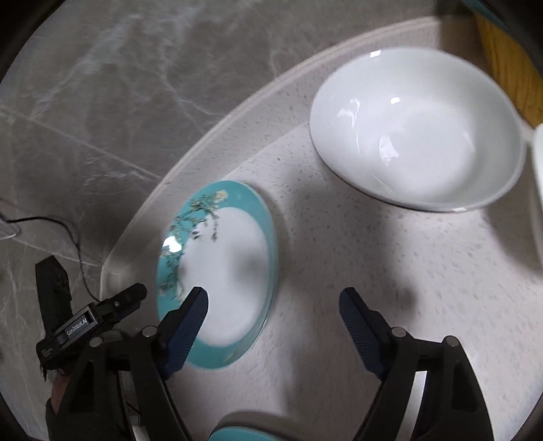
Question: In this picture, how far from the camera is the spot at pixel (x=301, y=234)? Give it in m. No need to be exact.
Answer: From where the picture was taken, the spot at pixel (x=301, y=234) is about 0.18 m away.

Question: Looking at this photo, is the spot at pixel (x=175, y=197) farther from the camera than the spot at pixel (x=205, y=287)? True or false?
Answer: True.

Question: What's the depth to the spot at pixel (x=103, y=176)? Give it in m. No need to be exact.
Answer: The spot at pixel (x=103, y=176) has a depth from the camera of 0.22 m.

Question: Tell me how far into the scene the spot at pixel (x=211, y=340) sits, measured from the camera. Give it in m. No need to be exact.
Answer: The spot at pixel (x=211, y=340) has a depth from the camera of 0.21 m.

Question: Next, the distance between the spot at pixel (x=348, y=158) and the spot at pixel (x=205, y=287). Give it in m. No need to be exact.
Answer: The spot at pixel (x=348, y=158) and the spot at pixel (x=205, y=287) are 0.21 m apart.

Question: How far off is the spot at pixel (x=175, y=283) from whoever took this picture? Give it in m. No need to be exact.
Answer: In this image, the depth of the spot at pixel (x=175, y=283) is roughly 0.26 m.

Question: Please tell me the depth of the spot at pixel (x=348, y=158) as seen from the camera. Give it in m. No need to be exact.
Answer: By my estimate, the spot at pixel (x=348, y=158) is 0.16 m from the camera.

